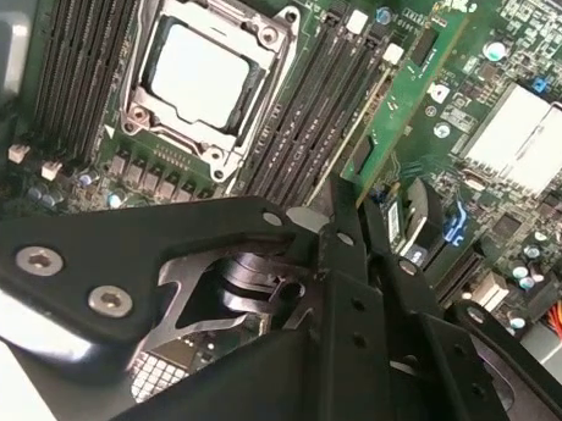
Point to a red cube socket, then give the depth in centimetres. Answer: not in this picture
